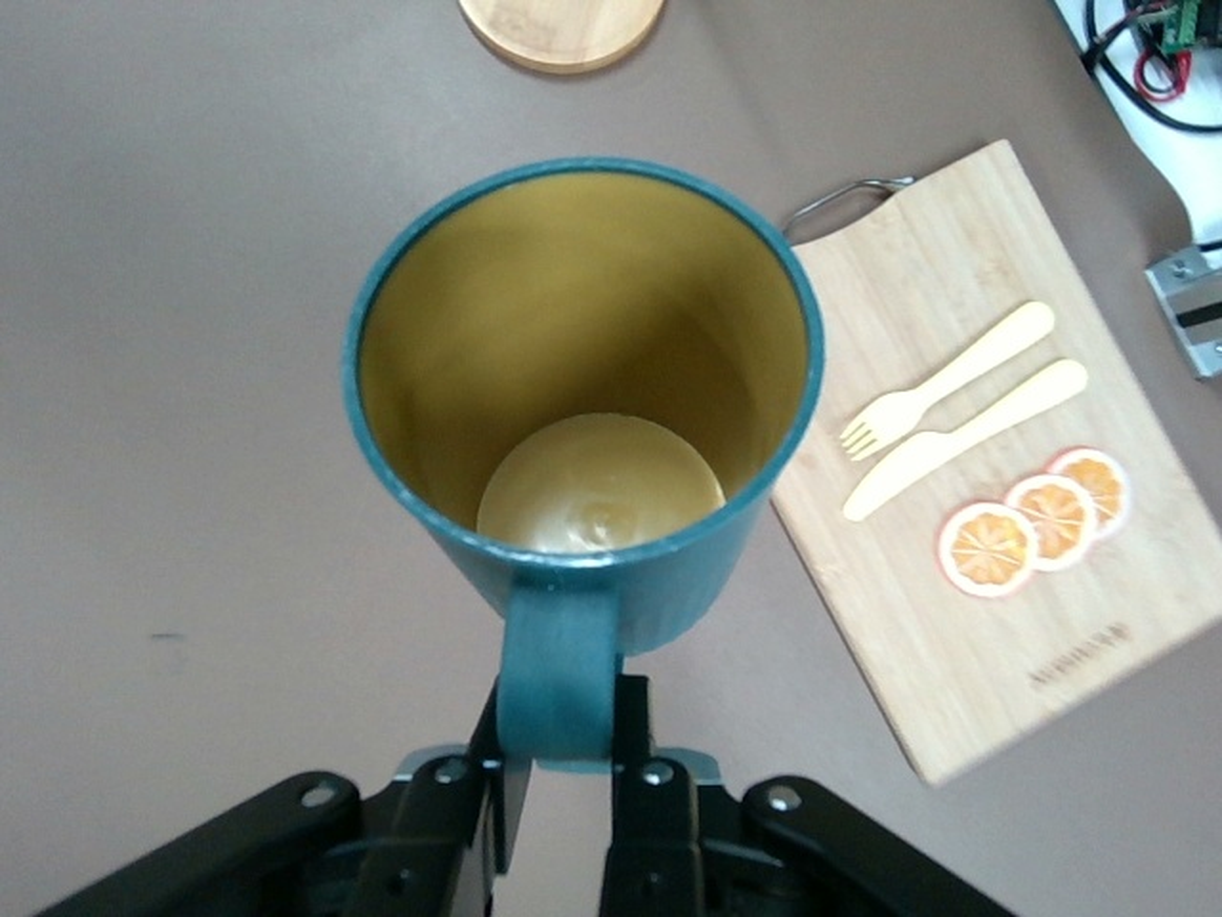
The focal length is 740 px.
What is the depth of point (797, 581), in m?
0.461
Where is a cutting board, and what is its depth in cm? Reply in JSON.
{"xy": [965, 673], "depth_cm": 45.3}
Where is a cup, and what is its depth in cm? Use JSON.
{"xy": [608, 295], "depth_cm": 16.6}
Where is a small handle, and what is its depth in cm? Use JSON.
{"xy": [1033, 319], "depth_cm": 45.7}
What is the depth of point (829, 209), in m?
0.472
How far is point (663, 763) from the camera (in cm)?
12.1
